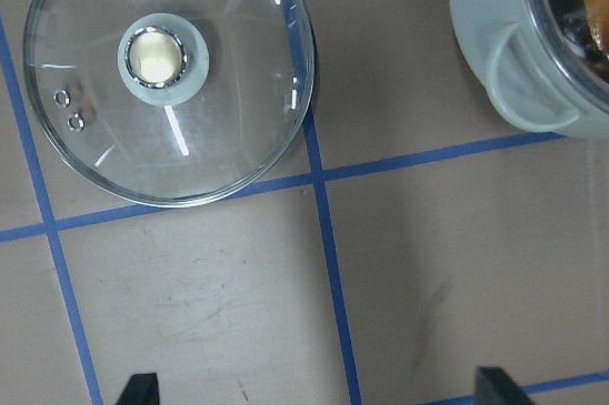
**Question:** what's the in-plane offset to the lid @ (170, 43) from the tool tip's line
Round it.
**Answer:** 9 centimeters to the left and 15 centimeters up to line up with the lid @ (170, 43).

**Question:** how far do the fingers have to go forward to get to the lid @ (170, 43)
Round it.
**Answer:** Looks like 24 centimeters.

